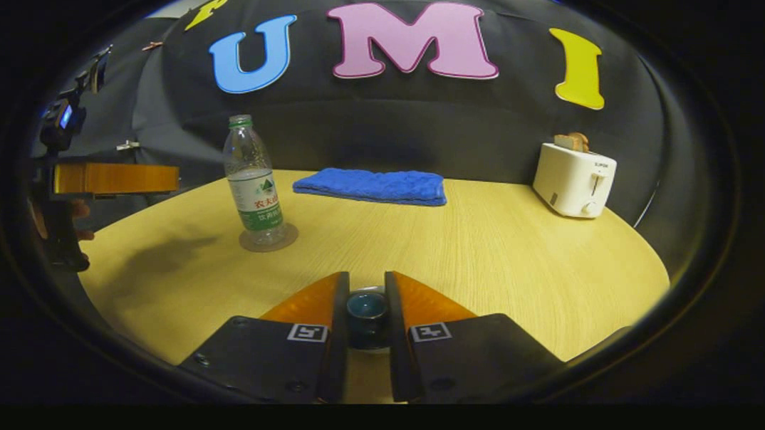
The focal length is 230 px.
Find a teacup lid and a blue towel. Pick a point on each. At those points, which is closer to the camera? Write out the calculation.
Teacup lid: at (368, 305), depth ≈ 10.7 cm
Blue towel: at (372, 185), depth ≈ 54.8 cm
Depths: 10.7 < 54.8
Closer to the camera: teacup lid
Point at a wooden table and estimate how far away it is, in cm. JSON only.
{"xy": [493, 265], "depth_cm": 26.0}
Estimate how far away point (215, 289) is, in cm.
21.9
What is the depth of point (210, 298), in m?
0.202
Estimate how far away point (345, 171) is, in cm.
65.4
